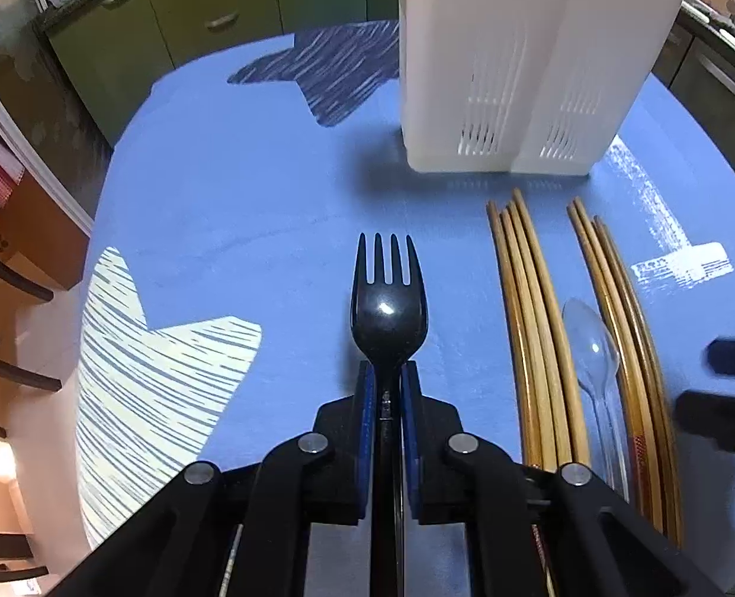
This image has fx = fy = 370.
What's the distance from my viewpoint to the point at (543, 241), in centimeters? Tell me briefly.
From the lens, the point at (543, 241) is about 19.2 centimeters away.

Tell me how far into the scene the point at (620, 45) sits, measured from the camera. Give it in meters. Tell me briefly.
Measured from the camera, the point at (620, 45) is 0.111 meters away.

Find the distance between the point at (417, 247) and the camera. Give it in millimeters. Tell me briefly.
Seen from the camera, the point at (417, 247) lies at a depth of 193 millimeters.

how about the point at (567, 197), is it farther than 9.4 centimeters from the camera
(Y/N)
Y

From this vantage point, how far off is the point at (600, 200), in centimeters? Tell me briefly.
The range from the camera to the point at (600, 200) is 20.3 centimeters.

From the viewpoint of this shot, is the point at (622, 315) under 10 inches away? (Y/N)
Y

